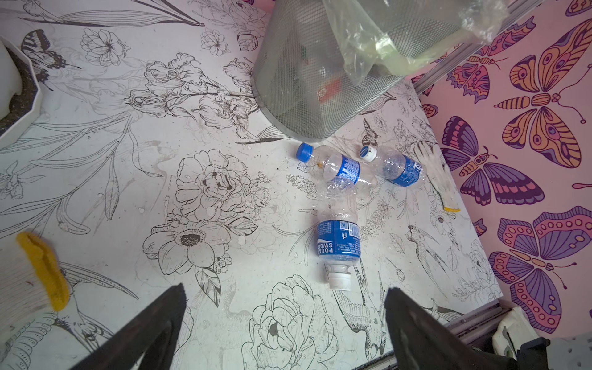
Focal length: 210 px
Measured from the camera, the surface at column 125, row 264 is 22.9 centimetres away.
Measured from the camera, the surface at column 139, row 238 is 24.3 centimetres away.
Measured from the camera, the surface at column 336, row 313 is 32.1 centimetres away.
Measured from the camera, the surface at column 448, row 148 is 73.8 centimetres away.
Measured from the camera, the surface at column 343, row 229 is 31.0 centimetres away.
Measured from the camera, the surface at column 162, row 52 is 34.6 centimetres away.
